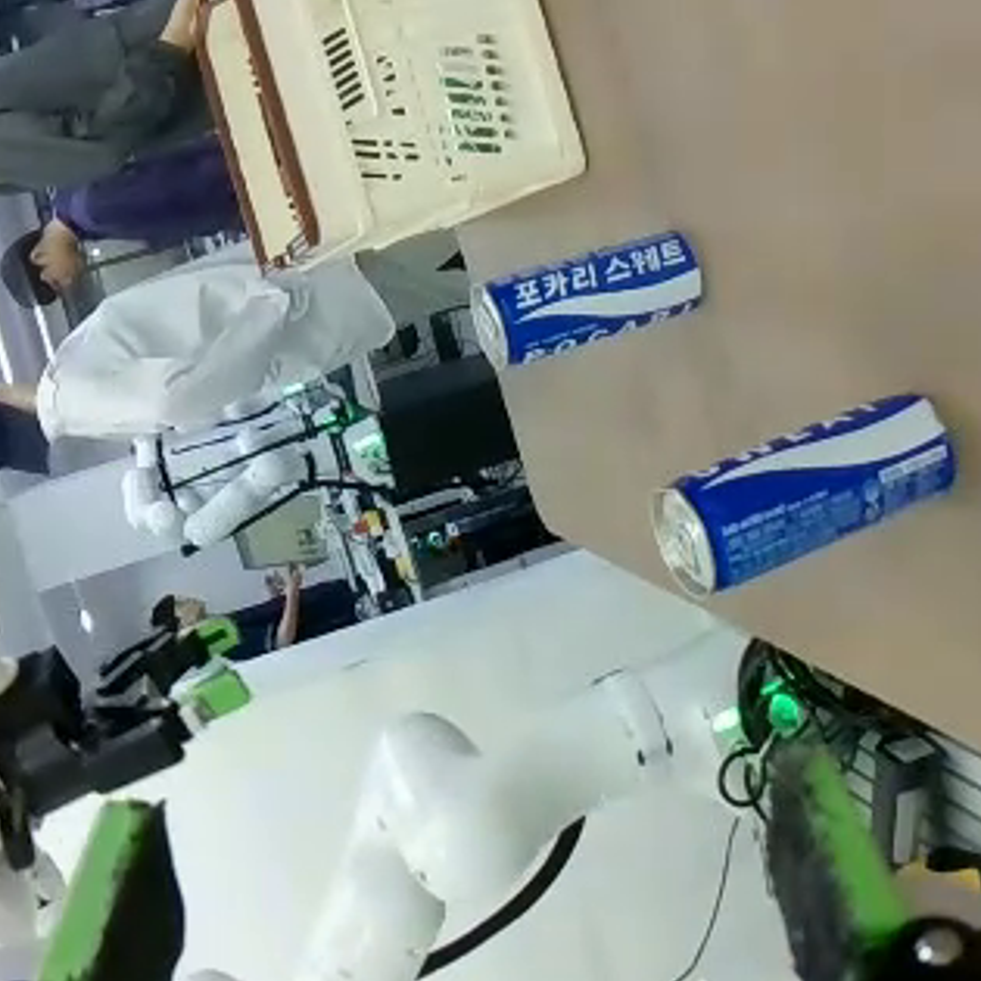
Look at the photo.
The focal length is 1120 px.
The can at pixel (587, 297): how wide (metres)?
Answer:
0.048
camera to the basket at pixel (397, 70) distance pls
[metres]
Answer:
0.716
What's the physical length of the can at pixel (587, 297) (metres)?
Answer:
0.139
